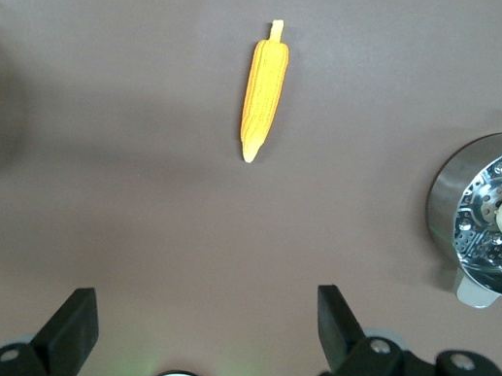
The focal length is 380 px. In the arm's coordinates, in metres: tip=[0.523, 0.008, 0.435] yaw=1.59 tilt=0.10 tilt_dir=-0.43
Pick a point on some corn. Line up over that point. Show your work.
Corn: pixel (271, 57)
Where the gripper would land: (235, 135)
Gap right in the image ~ 0.051 m
Gap up in the image ~ 0.115 m
Image right, in the arm's axes = (cos(yaw), sin(yaw)) = (cos(1.59), sin(1.59)) = (-0.019, 1.000)
Image up, in the arm's axes = (-sin(yaw), cos(yaw)) = (-1.000, -0.019)
Move = gap right * image right + gap up * image up = 0.051 * (-0.019, 1.000) + 0.115 * (-1.000, -0.019) = (-0.116, 0.049) m
Target = tip + move = (0.523, 0.008) + (-0.116, 0.049) = (0.407, 0.057) m
Length of the move = sqrt((-0.116)**2 + 0.049**2) = 0.126 m
Lined up already (within 0.02 m)? 0.126 >= 0.02, so no
